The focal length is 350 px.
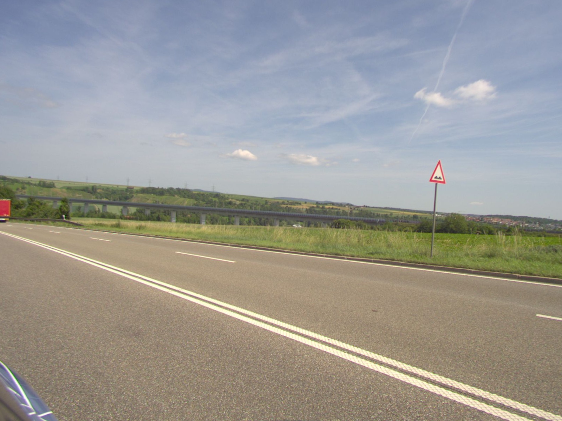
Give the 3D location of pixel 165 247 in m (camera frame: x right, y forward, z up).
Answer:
(-5.45, 16.86, -1.71)

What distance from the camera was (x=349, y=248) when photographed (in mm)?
12954

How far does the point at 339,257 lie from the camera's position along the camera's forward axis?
12112 millimetres

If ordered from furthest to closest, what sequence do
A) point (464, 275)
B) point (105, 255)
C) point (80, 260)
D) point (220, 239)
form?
point (220, 239)
point (105, 255)
point (80, 260)
point (464, 275)

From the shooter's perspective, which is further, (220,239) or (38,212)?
(38,212)

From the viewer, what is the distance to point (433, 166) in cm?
1057

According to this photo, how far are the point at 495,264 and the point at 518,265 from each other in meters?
0.57

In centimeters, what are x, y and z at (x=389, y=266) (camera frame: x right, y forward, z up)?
(326, 1033, -161)

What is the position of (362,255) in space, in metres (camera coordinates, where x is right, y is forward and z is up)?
(2.78, 11.80, -1.51)

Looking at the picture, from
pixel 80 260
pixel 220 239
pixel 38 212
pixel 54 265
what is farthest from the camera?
pixel 38 212

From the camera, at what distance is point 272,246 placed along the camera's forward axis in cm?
1501

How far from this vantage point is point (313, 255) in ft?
42.5

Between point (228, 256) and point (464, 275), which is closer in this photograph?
point (464, 275)

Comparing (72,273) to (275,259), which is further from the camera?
(275,259)

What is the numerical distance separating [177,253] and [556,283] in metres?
12.1

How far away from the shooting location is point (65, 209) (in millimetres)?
53733

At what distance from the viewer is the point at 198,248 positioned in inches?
632

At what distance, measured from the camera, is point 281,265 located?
10.7 m

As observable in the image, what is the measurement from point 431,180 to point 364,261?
10.7ft

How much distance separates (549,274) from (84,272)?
11.4 metres

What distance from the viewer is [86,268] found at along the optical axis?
9953 millimetres

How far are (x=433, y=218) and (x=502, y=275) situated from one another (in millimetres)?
2944

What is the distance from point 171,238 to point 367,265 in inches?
591
